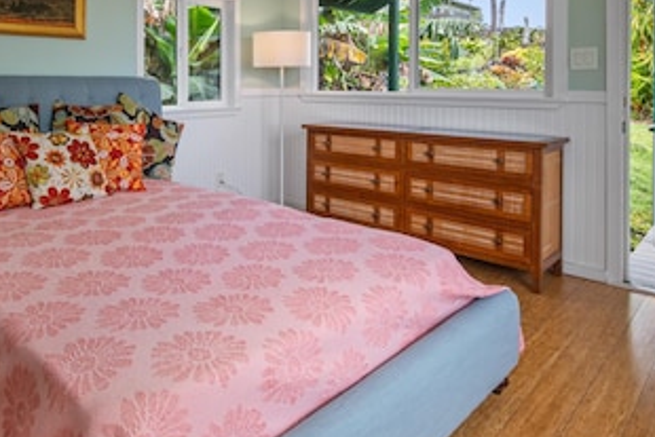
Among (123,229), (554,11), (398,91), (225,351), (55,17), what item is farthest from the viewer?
(398,91)

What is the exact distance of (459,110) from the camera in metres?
4.21

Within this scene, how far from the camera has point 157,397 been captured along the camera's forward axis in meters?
1.09

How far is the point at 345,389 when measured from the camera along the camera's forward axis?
1.54m

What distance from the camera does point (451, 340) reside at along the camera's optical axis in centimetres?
188

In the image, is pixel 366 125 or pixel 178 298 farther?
pixel 366 125

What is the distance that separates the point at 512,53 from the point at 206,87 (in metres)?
2.23

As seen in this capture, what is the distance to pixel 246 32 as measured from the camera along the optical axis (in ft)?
15.4

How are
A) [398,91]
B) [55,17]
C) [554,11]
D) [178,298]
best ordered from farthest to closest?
[398,91] → [554,11] → [55,17] → [178,298]

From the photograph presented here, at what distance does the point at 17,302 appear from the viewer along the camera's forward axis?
1399 millimetres

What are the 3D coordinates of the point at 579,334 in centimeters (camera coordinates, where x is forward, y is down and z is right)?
(304, 53, 114)

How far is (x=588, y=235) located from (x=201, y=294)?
116 inches

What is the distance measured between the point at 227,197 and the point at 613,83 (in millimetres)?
2346

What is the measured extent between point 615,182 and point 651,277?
0.75 meters

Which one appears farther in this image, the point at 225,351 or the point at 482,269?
the point at 482,269

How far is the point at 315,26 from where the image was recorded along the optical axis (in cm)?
494

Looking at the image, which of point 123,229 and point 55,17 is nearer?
point 123,229

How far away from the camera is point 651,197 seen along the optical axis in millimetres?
5312

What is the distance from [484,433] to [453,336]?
17.5 inches

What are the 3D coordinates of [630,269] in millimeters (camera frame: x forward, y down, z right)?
(4254, 302, 1905)

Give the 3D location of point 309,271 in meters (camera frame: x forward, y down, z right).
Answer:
(1.77, 0.16, -0.07)

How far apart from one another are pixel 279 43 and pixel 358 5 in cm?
84

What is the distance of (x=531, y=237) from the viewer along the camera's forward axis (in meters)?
3.53
